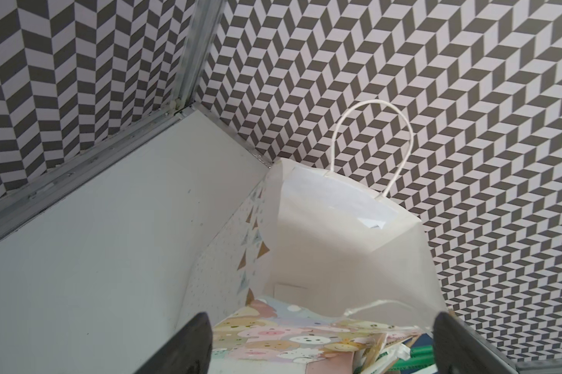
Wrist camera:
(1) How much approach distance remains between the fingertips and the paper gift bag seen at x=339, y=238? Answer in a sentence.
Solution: Counting only the direction the gripper points, the paper gift bag seen at x=339, y=238 is ahead of the jaw tips by 22 centimeters.
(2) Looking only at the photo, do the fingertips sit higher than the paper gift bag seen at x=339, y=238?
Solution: No.
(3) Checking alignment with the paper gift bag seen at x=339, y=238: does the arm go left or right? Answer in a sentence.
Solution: Relative to my fingers, the paper gift bag seen at x=339, y=238 is on my right.
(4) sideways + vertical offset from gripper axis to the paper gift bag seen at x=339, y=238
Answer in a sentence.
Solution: The alignment correction needed for the paper gift bag seen at x=339, y=238 in the tool frame is 4 centimeters to the right and 15 centimeters down.
